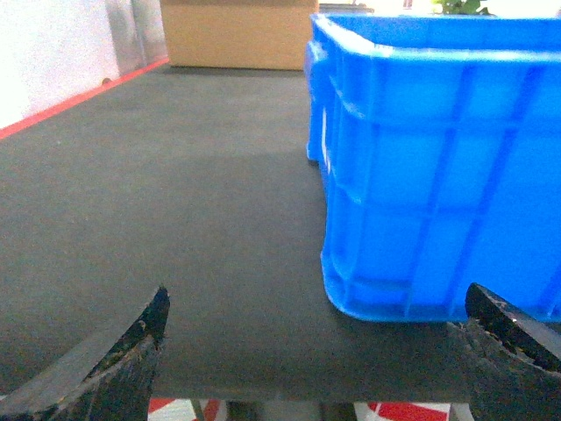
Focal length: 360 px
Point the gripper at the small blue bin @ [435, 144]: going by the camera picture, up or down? Up.
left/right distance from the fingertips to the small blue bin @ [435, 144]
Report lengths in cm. Right 6.4cm.
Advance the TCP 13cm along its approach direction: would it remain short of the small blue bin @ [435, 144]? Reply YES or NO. NO.
